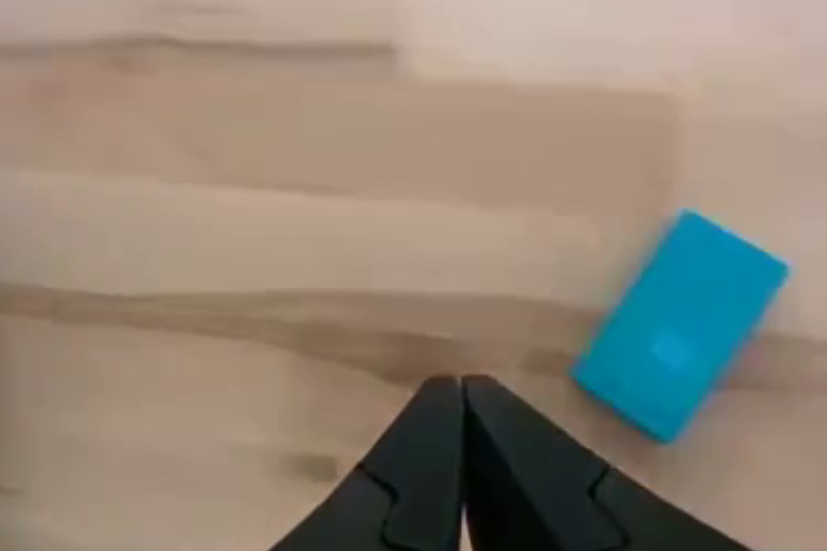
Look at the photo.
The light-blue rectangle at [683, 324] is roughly 3.7 centimetres across.
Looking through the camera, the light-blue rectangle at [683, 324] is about 21.6 centimetres away.
